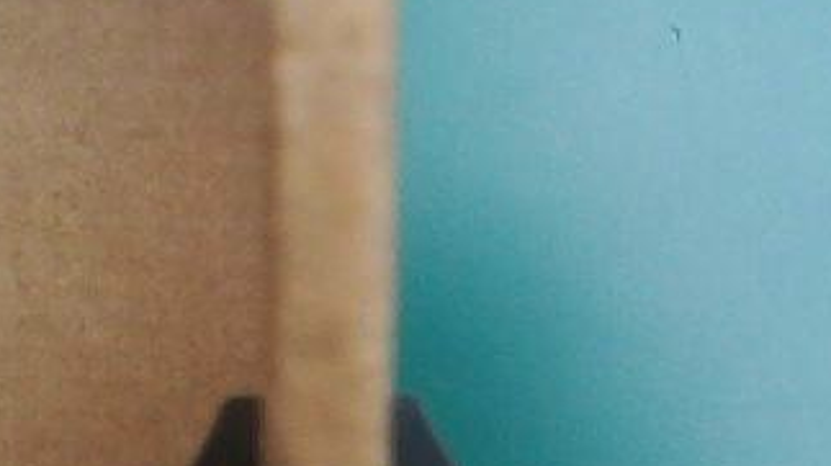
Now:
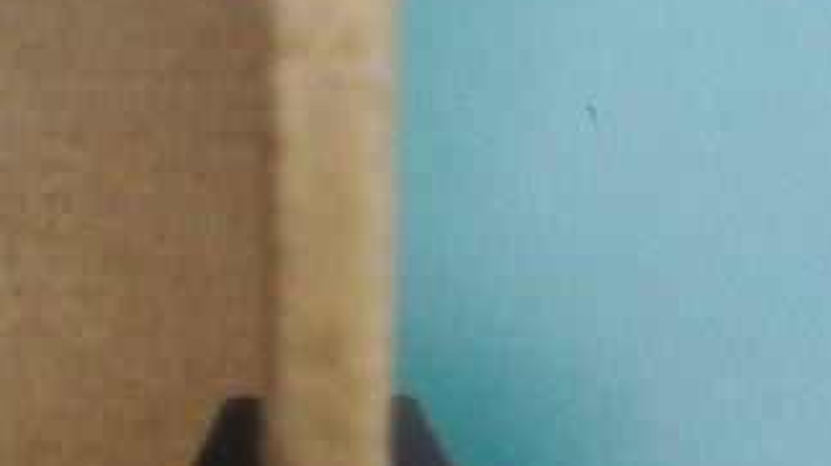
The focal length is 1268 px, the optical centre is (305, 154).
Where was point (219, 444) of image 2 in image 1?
on the gripper
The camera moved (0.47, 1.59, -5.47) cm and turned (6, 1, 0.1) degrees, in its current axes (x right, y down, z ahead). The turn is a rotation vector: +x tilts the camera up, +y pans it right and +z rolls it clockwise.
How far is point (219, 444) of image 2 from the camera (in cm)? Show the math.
Same point in image 1: it moves with the camera, so can't triangulate
Depth ≈ 10.6 cm
